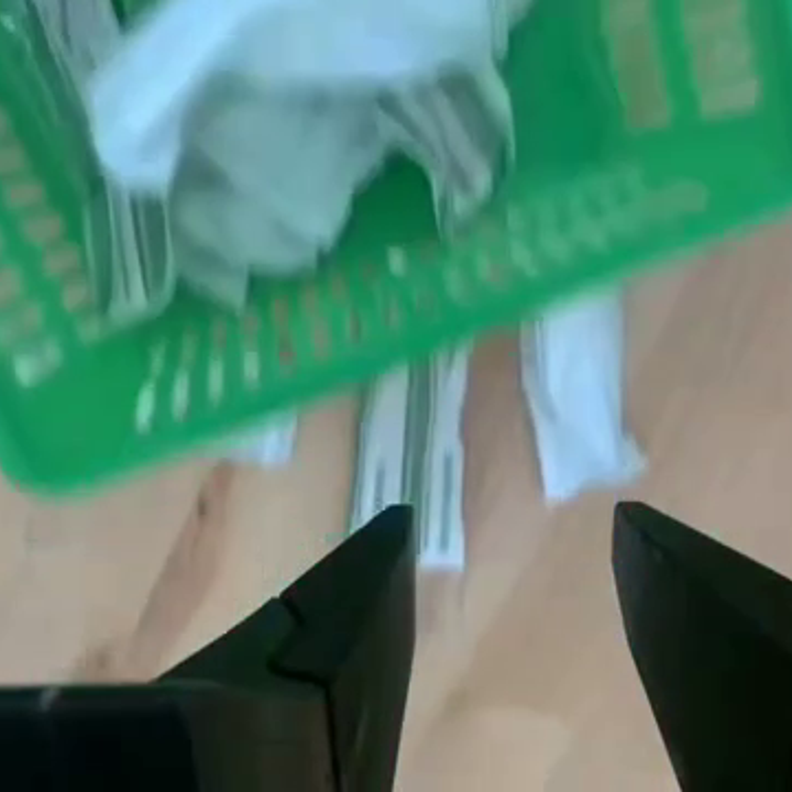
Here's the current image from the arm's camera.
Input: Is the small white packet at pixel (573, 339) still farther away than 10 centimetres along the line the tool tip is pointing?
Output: Nope
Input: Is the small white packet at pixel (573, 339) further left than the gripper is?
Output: Nope
